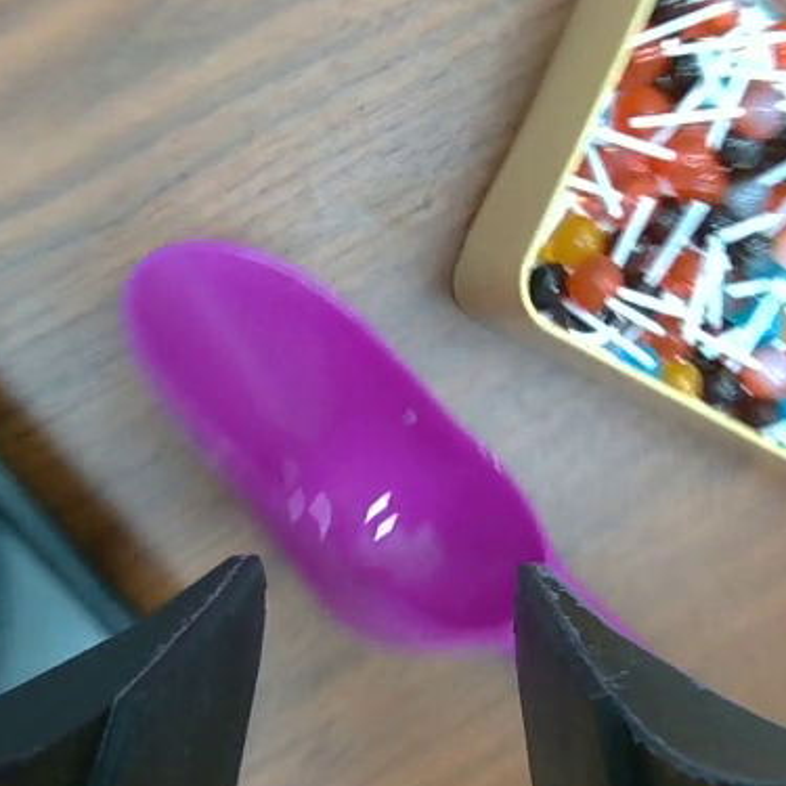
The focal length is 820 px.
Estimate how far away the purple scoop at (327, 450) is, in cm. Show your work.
Real span ≈ 5.4 cm
Endpoints: (255, 509), (415, 380)
Span in pixels = √((415 - 255)² + (509 - 380)²) = 206 px
Depth = focal length × real span / span in pixels = 820 × 5.4 / 206 = 21.5 cm
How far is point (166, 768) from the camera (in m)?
0.09
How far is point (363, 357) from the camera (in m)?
0.20
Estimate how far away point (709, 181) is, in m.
0.22
